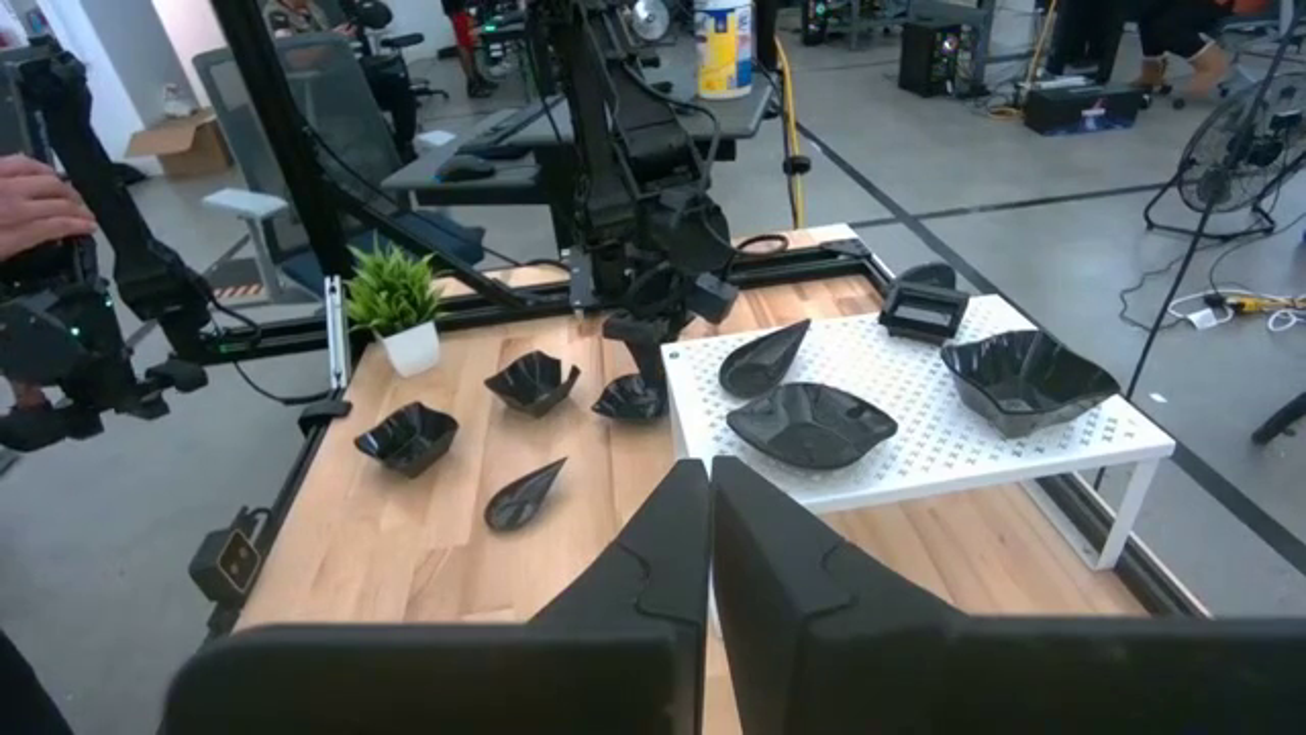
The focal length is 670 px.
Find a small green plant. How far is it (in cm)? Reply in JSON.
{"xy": [392, 305], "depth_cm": 78.8}
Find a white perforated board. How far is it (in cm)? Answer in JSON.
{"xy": [945, 456], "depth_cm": 44.6}
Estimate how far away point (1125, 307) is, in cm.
230.1
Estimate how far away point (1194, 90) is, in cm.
388.6
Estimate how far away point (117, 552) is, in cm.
178.1
